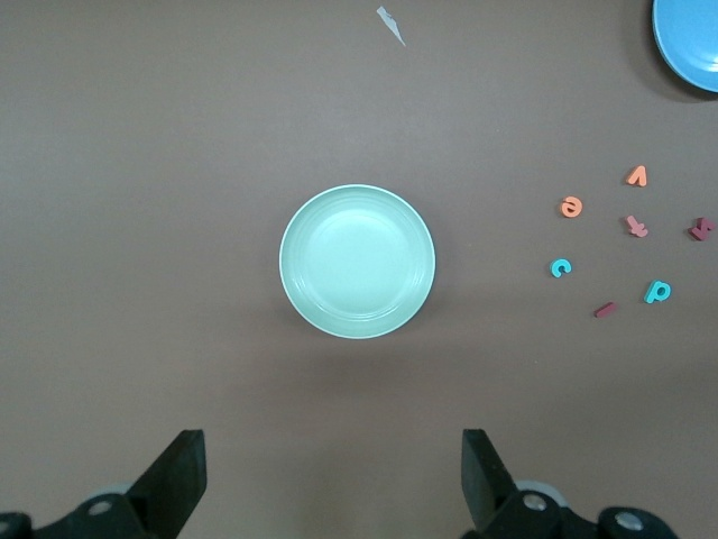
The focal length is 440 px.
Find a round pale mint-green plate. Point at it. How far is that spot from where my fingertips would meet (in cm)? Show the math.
Where the fingertips would meet: pixel (335, 438), depth ≈ 16.4 cm
Round pale mint-green plate: pixel (357, 261), depth ≈ 57.4 cm
Ahead = object depth - fingertip depth = 57.4 - 16.4 = 41.0 cm
Right of the fingertips ≈ 0.3 cm
Down from the fingertips ≈ -8.0 cm
Straight-line distance = sqrt(ahead^2 + right^2 + down^2) = sqrt(41.0^2 + 0.3^2 + (-8.0)^2) = 41.8 cm
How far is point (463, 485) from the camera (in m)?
0.15
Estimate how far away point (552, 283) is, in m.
0.57
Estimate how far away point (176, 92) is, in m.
0.55
